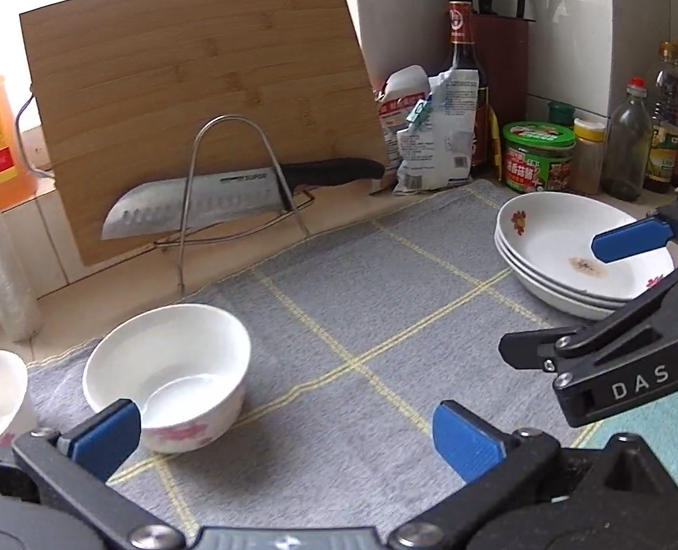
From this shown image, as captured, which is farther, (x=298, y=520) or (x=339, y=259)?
(x=339, y=259)

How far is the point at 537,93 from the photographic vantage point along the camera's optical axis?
2.053 ft

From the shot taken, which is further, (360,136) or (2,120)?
(360,136)

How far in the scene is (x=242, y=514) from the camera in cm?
22.5

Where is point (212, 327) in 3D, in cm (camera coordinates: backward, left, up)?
(-29.9, 8.6, -3.6)

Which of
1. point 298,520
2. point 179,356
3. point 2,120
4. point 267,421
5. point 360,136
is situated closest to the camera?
point 298,520

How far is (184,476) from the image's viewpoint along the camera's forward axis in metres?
0.24

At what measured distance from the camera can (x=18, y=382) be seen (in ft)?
0.83

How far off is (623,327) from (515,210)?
30.4cm

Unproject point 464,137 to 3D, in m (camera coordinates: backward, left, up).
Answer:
(-0.547, -0.163, 0.175)

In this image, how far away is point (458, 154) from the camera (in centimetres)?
55.1

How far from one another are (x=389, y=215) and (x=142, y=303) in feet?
0.93

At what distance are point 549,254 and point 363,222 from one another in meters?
0.20

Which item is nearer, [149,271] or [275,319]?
[275,319]

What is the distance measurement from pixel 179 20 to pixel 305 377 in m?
0.35

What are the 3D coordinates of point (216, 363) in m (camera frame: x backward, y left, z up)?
(-0.305, 0.085, -0.062)

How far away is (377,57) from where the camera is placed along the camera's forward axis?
571mm

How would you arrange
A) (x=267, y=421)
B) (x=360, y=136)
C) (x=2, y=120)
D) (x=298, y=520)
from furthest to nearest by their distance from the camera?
(x=360, y=136)
(x=2, y=120)
(x=267, y=421)
(x=298, y=520)

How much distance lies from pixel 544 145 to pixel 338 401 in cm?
41.9

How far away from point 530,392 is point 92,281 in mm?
432

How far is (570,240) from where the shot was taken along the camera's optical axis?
16.55 inches

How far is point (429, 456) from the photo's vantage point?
0.26 m

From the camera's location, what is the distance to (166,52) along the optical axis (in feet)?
1.20
